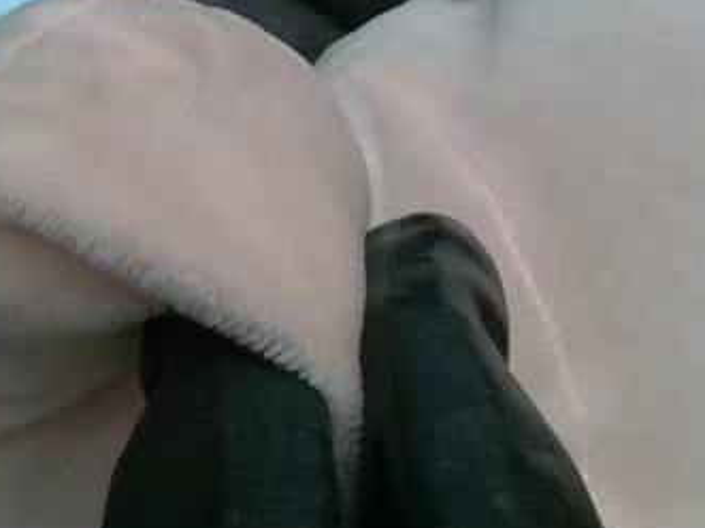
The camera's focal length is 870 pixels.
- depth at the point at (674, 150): 5.6in
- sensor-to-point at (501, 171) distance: 5.0in
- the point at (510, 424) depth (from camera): 2.5in
